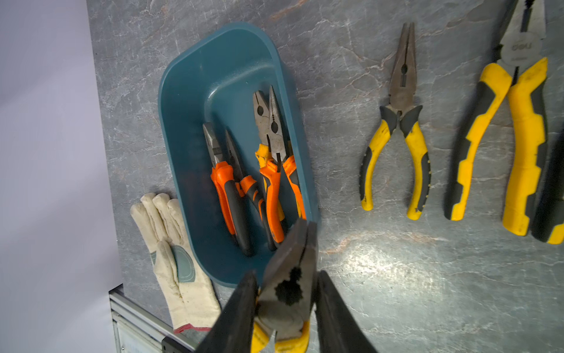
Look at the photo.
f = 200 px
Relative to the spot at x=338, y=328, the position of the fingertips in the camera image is higher.
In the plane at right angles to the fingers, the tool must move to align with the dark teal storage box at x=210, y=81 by 9.5 cm to the left and 7.1 cm up.
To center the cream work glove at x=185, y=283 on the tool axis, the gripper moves 17.9 cm to the left and 24.1 cm down.
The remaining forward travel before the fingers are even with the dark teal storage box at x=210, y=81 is 21.1 cm.
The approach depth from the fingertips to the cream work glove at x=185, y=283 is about 17.2 cm.
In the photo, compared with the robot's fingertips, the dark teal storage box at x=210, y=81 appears higher.
